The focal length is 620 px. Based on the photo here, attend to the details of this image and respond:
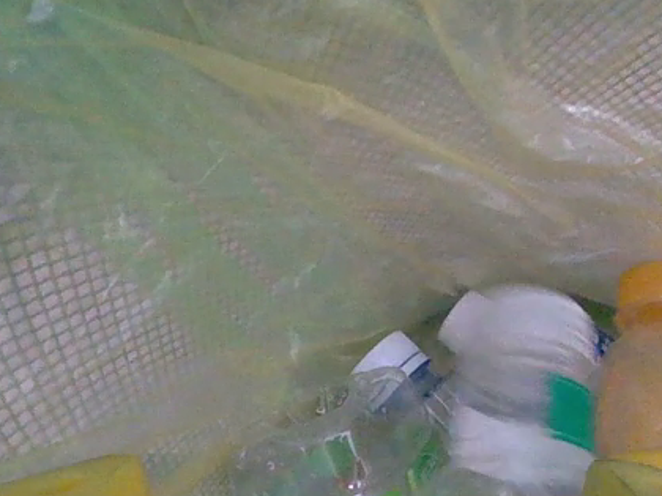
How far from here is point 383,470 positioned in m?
0.180

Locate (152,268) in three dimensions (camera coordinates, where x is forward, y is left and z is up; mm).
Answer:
(131, 38, -4)

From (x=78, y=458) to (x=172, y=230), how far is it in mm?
51

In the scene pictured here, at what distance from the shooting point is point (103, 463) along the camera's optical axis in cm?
8.6

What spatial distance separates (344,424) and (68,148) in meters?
0.120

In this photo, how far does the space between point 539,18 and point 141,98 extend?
79 mm

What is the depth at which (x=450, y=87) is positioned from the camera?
0.452 feet

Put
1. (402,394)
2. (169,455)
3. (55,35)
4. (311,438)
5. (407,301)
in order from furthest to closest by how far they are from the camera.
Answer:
(407,301)
(402,394)
(311,438)
(169,455)
(55,35)

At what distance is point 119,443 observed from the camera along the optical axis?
13.9cm

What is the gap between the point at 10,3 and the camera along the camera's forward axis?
0.079 meters

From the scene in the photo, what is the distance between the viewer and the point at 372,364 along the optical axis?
216mm

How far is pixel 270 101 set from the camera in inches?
4.74

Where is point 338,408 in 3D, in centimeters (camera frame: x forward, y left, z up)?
(19.2, -0.2, -5.1)

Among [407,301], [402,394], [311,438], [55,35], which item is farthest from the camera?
[407,301]

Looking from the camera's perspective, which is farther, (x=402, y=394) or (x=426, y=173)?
(x=402, y=394)

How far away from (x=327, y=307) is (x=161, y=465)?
0.075 meters

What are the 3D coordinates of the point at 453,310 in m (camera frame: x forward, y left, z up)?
(0.268, -0.054, -0.028)

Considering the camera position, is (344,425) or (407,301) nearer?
(344,425)

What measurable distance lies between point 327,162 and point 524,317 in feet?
0.436

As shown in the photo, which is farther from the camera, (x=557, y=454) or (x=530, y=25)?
(x=557, y=454)

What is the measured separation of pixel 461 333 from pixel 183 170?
169 millimetres

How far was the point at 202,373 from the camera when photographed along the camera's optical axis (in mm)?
164

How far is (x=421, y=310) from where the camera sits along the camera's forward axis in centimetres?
27.4
